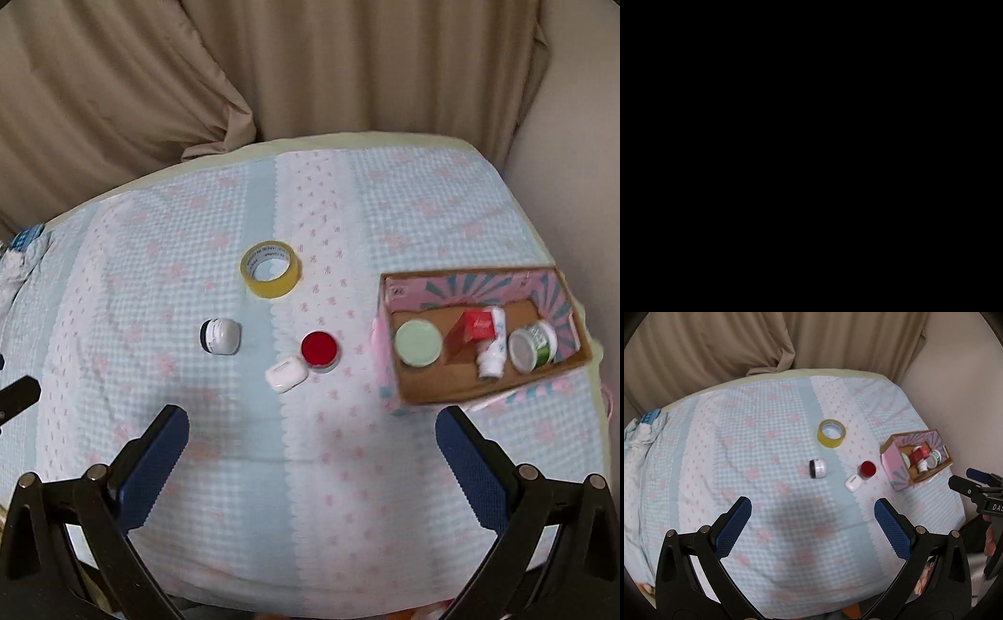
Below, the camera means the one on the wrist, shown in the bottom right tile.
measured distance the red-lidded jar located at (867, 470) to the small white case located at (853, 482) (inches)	2.3
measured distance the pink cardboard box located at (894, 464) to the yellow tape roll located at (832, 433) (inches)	9.8
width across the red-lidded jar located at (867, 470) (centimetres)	5.9
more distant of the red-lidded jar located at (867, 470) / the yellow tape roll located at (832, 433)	yellow tape roll
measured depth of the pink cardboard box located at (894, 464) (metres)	0.433
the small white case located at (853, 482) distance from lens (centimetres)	44.3
